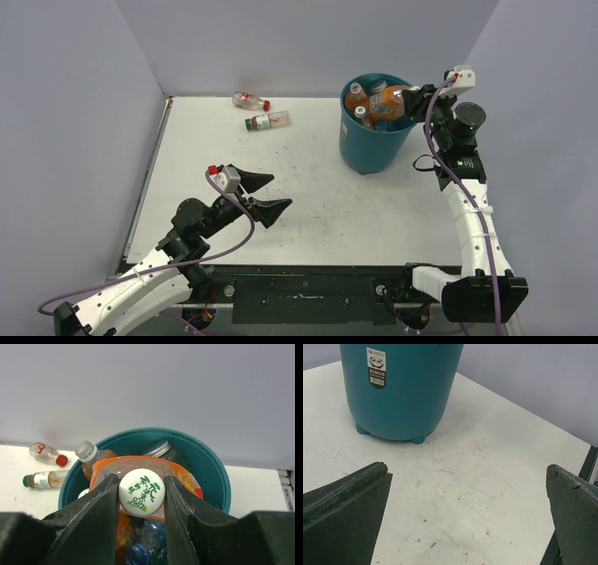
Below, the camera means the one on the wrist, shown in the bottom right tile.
Quick check: fingertips to the bin at column 395, row 373, along the approach axis, how far? (in meters)
0.27m.
Tell me the sideways offset of the bin at column 395, row 373 relative to the end effector. (in meters)
0.13m to the left.
